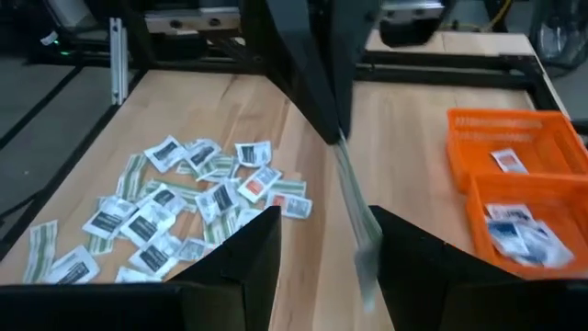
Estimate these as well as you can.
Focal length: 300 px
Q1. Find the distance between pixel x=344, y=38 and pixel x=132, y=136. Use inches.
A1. 18.3 in.

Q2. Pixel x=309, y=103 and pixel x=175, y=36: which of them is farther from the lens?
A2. Pixel x=175, y=36.

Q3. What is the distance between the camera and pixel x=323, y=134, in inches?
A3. 5.6 in.

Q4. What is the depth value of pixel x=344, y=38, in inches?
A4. 5.8 in.

